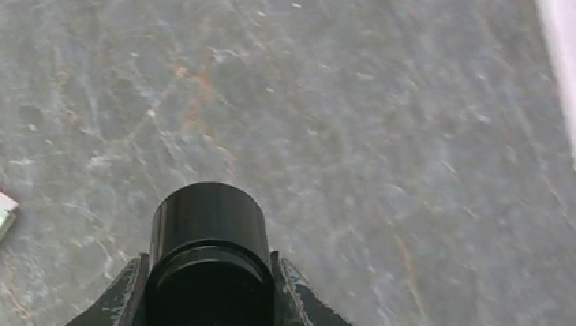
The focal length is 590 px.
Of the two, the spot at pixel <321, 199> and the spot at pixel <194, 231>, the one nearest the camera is the spot at pixel <194, 231>.
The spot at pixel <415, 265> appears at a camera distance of 414 millimetres.
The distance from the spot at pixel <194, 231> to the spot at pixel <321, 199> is 269 millimetres.
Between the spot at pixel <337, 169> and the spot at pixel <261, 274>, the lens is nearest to the spot at pixel <261, 274>.
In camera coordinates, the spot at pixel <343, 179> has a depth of 399 millimetres.
